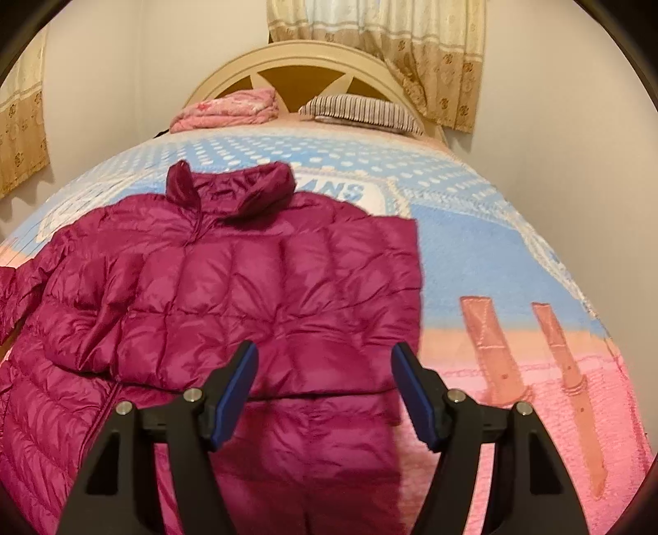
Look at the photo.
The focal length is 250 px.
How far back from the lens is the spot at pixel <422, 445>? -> Seen from the camera, the spot at pixel <422, 445> lies at a depth of 12.9 cm.
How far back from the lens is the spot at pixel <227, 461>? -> Seen from the camera, the spot at pixel <227, 461> lies at a depth of 10.4 cm.
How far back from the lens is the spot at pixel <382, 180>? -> Seen from the camera, the spot at pixel <382, 180> lies at a depth of 47.3 cm.
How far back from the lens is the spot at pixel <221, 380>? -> Seen from the camera, the spot at pixel <221, 380> lies at a depth of 8.1 cm.
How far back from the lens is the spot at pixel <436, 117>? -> Seen from the camera, the spot at pixel <436, 117> lies at a depth of 114.9 cm.
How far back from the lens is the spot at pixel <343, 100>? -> Seen from the camera, the spot at pixel <343, 100> lies at a depth of 102.1 cm.
